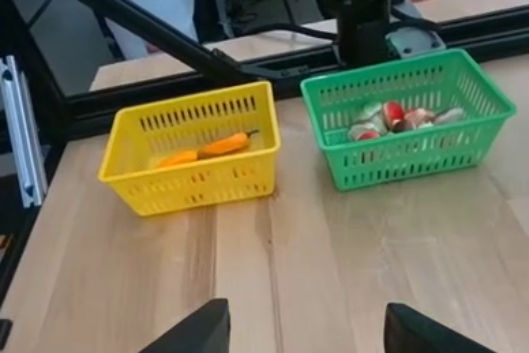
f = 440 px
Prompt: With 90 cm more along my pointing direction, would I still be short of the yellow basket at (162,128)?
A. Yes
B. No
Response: B. No

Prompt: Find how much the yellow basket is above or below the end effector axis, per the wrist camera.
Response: Up: 0.7 cm.

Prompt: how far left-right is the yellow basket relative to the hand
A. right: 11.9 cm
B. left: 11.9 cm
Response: B. left: 11.9 cm

